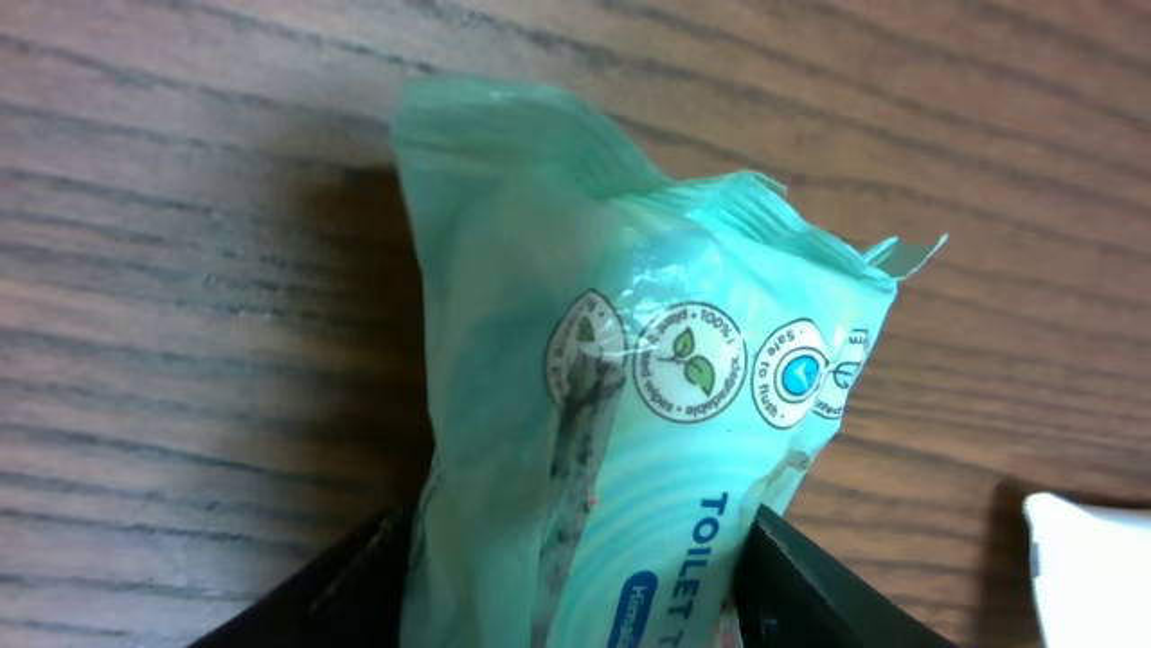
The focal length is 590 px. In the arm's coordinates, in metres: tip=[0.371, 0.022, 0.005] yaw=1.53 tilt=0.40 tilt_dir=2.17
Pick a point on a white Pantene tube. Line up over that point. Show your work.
White Pantene tube: at (1088, 539)
Spot straight below the gripper: (569, 535)
Offset right in the image ~ 0.132 m
Offset up in the image ~ -0.025 m
Image right, in the arm's axes = (cos(yaw), sin(yaw)) = (cos(1.53), sin(1.53)) = (0.041, 0.999)
Image up, in the arm's axes = (-sin(yaw), cos(yaw)) = (-0.999, 0.041)
Move = offset right * image right + offset up * image up = 0.132 * (0.041, 0.999) + (-0.025) * (-0.999, 0.041) = (0.030, 0.131) m
Goal = tip + move = (0.371, 0.022) + (0.030, 0.131) = (0.401, 0.153) m
Length of the move = sqrt(0.030**2 + 0.131**2) = 0.134 m
Already lined up (within 0.02 m)? 0.134 >= 0.02, so no
